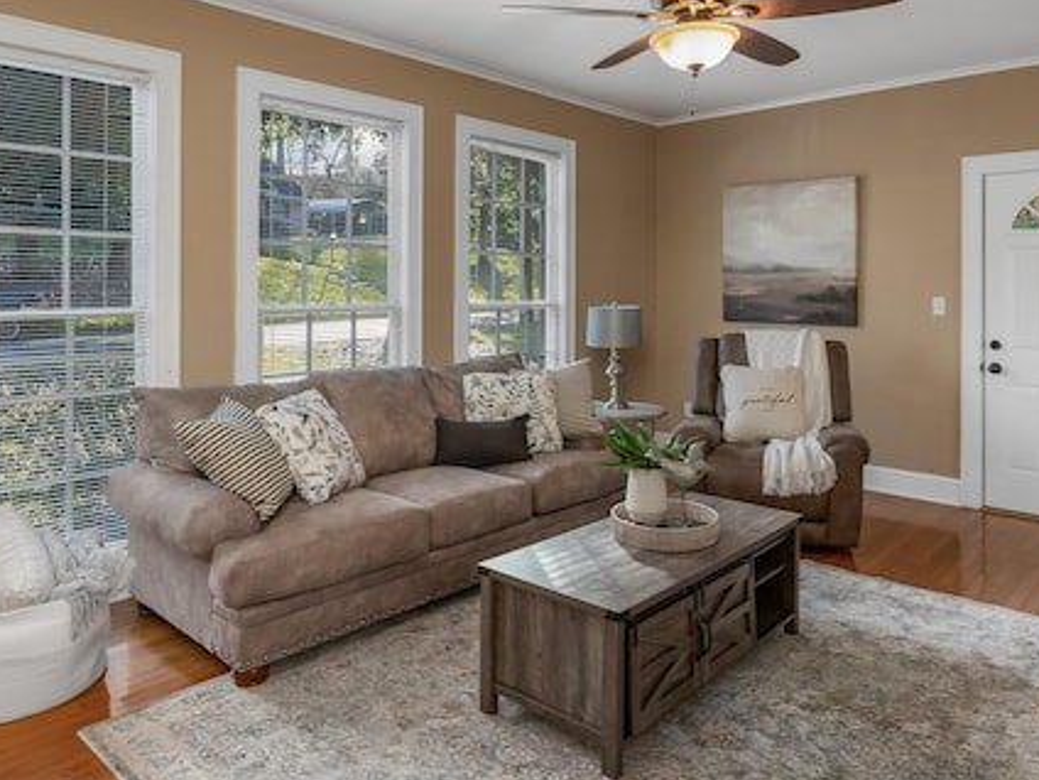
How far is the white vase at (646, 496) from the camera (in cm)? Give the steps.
Opposite edges: (646, 468), (646, 524)
Physical span ≈ 19.4 cm
Span in pixels = 524 - 468 = 56 px
Focal length ≈ 780 px
Depth = focal length × physical span / span in pixels = 780 × 19.4 / 56 = 270.2 cm
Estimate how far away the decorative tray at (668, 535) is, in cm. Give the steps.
Opposite edges: (611, 524), (721, 524)
Physical span ≈ 36.7 cm
Span in pixels = 721 - 611 = 110 px
Depth = focal length × physical span / span in pixels = 780 × 36.7 / 110 = 260.2 cm
